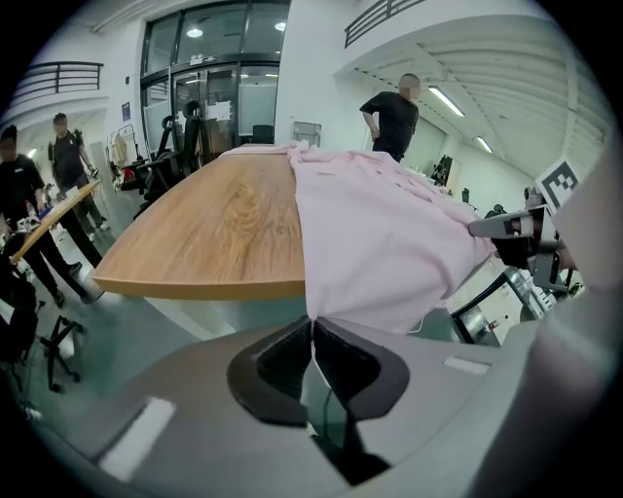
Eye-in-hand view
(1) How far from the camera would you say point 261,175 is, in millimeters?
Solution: Somewhere near 265 millimeters.
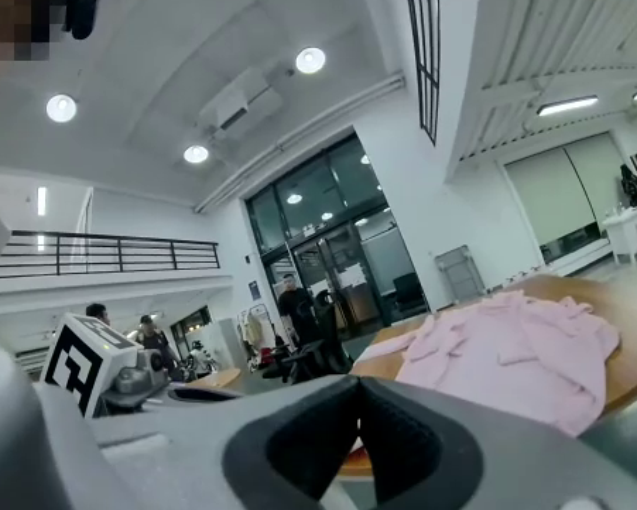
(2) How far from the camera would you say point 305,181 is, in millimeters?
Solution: Somewhere near 5439 millimeters.
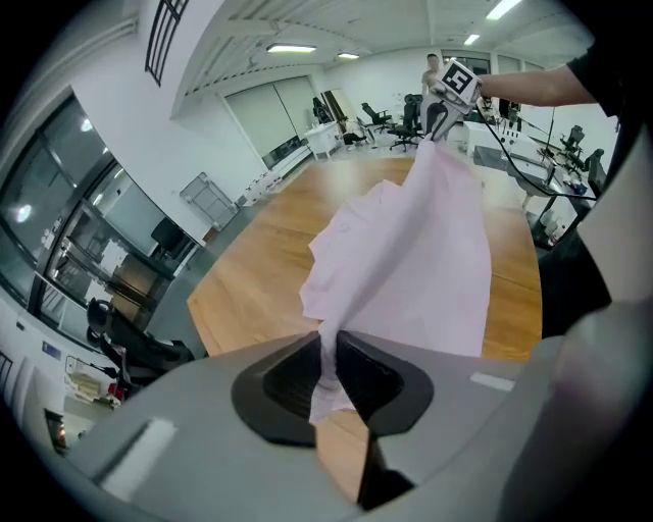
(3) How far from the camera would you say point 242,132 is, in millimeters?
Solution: Somewhere near 2595 millimeters.
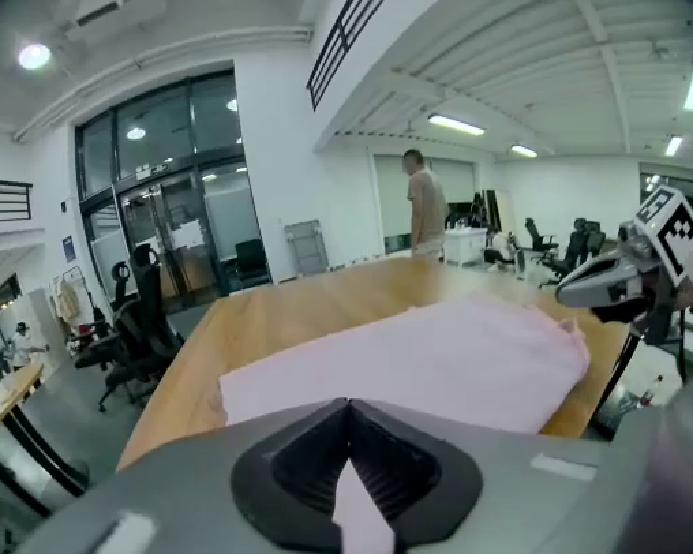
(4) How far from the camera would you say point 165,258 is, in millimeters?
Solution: Somewhere near 3129 millimeters.
